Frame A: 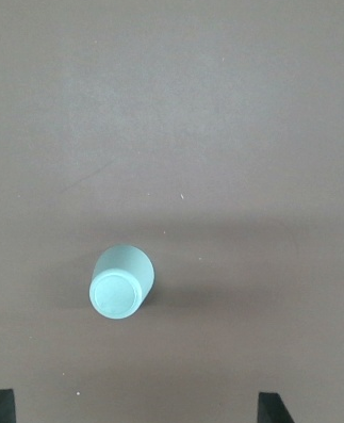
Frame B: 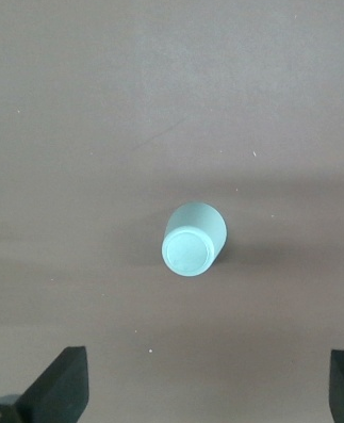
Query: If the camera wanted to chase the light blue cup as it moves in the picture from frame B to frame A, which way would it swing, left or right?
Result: left
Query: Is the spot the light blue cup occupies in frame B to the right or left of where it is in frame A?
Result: right
